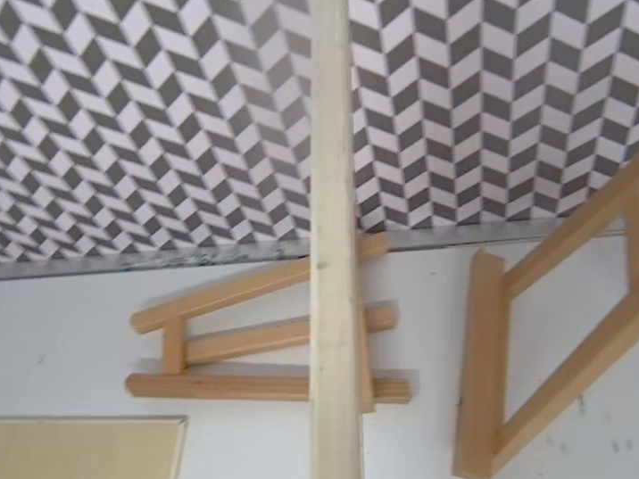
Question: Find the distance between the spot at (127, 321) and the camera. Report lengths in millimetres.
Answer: 644

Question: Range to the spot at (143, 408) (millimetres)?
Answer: 577

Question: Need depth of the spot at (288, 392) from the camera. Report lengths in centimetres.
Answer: 54.4

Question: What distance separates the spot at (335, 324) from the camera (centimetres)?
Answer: 9.9

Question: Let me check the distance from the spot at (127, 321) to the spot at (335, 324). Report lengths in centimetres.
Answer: 59.1

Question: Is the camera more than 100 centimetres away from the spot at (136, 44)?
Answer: No

